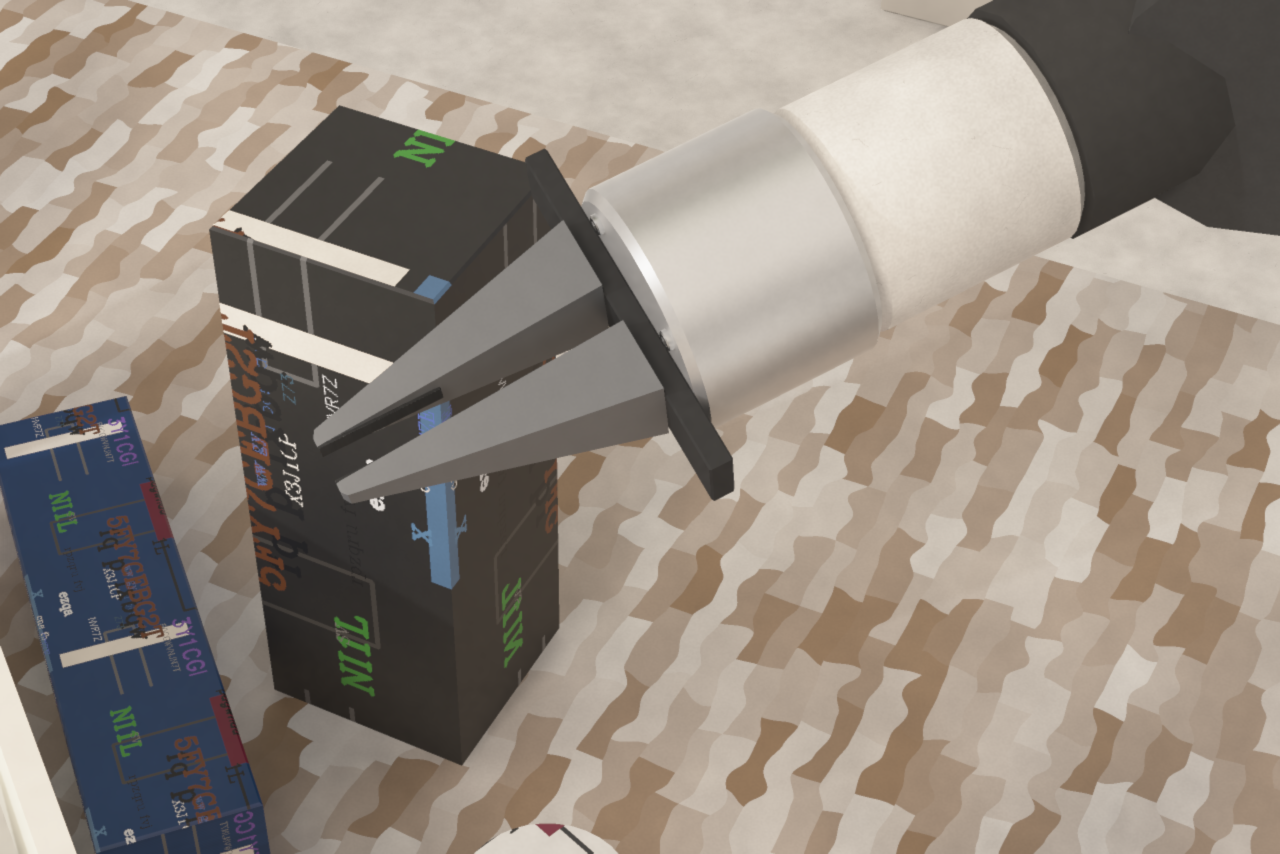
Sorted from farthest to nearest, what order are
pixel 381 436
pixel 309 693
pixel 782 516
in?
pixel 782 516
pixel 309 693
pixel 381 436

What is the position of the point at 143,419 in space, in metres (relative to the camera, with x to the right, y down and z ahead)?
(-0.177, -0.003, 0.811)

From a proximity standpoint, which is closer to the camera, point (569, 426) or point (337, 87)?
point (569, 426)

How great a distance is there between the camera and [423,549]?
2.091 ft

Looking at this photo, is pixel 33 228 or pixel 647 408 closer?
pixel 647 408

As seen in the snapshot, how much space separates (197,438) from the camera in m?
0.804

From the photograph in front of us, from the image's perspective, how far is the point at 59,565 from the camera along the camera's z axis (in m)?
0.704

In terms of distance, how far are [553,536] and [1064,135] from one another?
0.811ft

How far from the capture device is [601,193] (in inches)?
20.28

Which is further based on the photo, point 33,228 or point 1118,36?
point 33,228

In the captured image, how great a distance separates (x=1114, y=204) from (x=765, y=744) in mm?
239

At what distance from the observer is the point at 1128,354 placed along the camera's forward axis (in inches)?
33.26

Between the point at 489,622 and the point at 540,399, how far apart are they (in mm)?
180

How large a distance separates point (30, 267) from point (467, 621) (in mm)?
304

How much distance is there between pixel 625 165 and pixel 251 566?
10.24 inches

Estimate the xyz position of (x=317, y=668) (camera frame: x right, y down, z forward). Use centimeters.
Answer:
(-9.9, 7.4, 69.9)

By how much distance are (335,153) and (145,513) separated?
162mm

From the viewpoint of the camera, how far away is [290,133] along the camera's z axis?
94.1 centimetres

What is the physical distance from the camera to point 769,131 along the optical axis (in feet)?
1.688

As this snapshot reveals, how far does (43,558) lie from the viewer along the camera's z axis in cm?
70.6

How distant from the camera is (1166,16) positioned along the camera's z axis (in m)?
0.515

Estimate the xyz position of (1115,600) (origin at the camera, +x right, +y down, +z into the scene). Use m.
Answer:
(0.157, 0.057, 0.752)

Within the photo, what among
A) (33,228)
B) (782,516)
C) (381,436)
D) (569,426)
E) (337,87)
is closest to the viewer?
(569,426)
